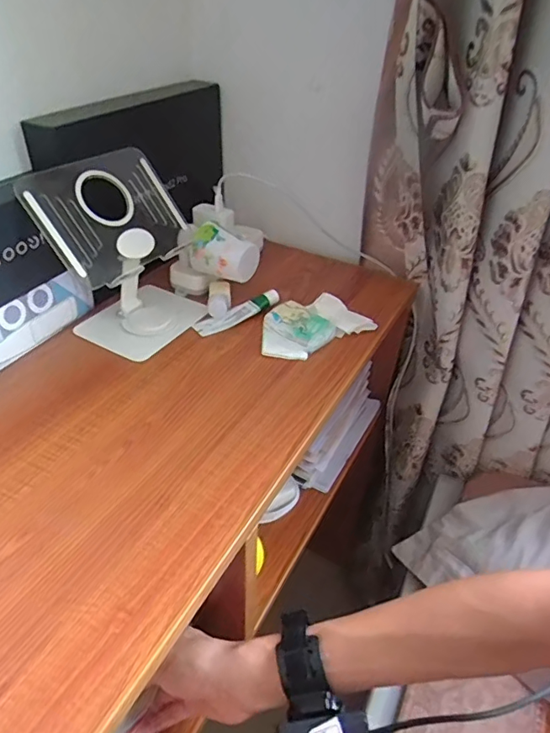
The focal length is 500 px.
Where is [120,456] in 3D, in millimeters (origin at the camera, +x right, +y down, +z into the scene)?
(-136, 80, 443)

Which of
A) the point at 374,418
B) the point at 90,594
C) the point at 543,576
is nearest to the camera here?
the point at 90,594

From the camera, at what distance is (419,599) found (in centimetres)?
39.9

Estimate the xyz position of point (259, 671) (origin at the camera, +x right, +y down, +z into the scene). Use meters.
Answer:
(-0.012, 0.242, 0.397)

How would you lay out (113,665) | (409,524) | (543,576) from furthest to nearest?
(409,524) > (543,576) > (113,665)

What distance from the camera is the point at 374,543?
38.56 inches

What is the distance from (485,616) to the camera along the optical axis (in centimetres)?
37.3

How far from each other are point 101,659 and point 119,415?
0.721ft

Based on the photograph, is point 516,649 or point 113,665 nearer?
point 113,665

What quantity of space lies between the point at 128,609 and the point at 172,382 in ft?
0.768

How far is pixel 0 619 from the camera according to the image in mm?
329

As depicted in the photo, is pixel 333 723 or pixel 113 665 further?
pixel 333 723

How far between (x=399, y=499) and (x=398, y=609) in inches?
20.00

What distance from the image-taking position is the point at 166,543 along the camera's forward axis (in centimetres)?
37.9

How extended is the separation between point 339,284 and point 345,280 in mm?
16

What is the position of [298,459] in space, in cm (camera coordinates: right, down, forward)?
(2.1, 8.5, 45.6)

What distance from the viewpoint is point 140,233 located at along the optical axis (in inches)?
22.01

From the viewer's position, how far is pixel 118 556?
0.371 m

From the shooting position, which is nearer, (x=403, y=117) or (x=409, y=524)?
(x=403, y=117)

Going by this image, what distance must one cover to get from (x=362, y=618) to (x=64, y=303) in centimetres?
45.0

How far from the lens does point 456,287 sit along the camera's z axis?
24.88 inches

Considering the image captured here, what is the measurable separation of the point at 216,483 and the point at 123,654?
144mm

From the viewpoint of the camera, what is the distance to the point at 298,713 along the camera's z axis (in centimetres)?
38.7
